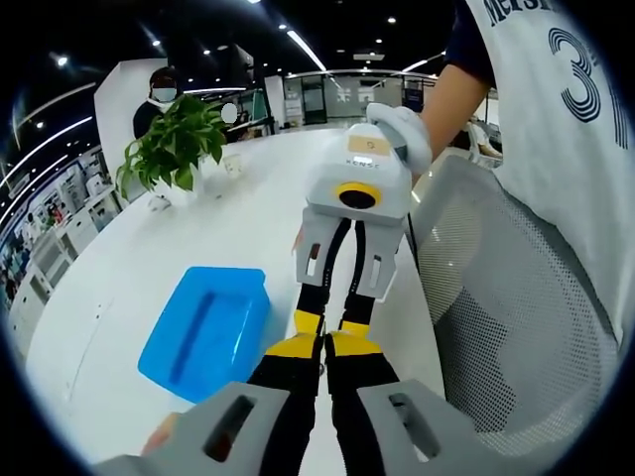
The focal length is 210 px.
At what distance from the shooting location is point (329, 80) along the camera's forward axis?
4631 mm

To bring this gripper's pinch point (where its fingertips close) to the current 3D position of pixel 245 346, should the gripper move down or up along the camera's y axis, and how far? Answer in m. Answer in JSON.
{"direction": "down", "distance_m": 0.047}

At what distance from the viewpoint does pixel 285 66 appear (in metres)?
4.315

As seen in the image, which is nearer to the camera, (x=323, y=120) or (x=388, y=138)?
(x=388, y=138)

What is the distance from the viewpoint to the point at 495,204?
197 mm

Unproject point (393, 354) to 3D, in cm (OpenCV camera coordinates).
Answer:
(7.7, 12.2, 18.8)

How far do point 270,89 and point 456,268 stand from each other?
6.373 m

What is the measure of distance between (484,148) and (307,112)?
5.132 metres

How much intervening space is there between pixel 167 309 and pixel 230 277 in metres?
0.096

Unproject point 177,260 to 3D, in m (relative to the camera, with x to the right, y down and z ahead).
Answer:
(-0.290, 0.042, 0.349)

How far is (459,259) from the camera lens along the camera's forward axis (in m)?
0.251

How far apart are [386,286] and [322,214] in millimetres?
76

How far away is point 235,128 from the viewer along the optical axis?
142.5 centimetres

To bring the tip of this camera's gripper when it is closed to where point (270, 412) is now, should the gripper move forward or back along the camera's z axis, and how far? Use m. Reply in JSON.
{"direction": "back", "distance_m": 0.072}

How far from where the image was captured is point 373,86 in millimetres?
4527

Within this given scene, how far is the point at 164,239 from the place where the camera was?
422 mm

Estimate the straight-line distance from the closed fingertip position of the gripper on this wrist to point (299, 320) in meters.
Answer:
0.043

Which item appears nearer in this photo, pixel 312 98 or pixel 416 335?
pixel 416 335

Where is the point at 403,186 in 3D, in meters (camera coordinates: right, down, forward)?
(0.049, -0.031, 0.116)

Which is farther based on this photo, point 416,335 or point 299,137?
point 299,137

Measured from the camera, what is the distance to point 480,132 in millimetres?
1424

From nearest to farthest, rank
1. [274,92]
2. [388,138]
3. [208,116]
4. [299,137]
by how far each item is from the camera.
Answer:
[388,138]
[208,116]
[299,137]
[274,92]

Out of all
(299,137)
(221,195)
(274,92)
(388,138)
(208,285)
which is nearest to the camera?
(388,138)

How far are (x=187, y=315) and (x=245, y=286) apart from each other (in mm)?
95

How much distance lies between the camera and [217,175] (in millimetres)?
787

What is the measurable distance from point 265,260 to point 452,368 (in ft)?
1.056

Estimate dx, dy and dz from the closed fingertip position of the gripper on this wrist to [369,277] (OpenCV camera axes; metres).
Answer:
(0.034, -0.030, 0.040)
